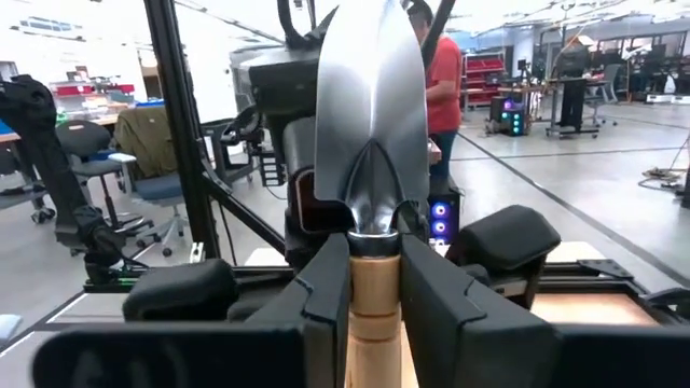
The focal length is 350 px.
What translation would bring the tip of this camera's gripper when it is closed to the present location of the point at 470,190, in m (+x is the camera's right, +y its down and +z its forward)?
(1.238, -0.062, 3.365)

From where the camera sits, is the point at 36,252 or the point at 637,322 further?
the point at 36,252

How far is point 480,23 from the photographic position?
17.435 feet

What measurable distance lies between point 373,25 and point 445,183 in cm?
248.8

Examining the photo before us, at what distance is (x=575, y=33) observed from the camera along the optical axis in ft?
17.09

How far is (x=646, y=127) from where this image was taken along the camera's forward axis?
4.97m

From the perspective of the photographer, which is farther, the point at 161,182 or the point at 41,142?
the point at 161,182

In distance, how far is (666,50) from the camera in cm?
511.1

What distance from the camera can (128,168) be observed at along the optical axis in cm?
286.6

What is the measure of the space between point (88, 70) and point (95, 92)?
45.0cm

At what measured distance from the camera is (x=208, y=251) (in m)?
0.65

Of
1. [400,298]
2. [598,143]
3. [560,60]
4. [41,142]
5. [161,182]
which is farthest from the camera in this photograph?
[560,60]

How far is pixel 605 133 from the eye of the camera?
5025 millimetres

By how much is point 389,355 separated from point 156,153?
3341 mm

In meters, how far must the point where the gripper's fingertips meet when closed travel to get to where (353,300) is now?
0.02

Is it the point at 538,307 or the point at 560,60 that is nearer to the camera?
the point at 538,307

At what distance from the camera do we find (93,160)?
10.216 feet

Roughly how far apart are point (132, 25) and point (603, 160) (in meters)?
6.38

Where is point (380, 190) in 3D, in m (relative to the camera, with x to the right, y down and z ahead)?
(0.010, -0.001, 0.105)

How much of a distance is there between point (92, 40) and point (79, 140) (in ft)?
8.25

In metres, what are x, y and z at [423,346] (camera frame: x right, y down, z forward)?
(0.018, 0.034, 0.079)

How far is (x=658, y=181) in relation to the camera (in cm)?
325.9

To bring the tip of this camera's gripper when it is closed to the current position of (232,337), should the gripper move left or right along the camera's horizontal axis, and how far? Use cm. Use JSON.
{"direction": "left", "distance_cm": 2.2}

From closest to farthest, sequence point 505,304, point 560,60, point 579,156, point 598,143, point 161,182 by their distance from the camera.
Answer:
point 505,304 → point 161,182 → point 579,156 → point 598,143 → point 560,60

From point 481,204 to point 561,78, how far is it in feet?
11.42

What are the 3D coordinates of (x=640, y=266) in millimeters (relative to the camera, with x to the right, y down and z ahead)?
(1790, 437, 2095)

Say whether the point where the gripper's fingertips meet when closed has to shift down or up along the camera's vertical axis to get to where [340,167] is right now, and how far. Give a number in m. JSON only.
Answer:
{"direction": "up", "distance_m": 0.027}
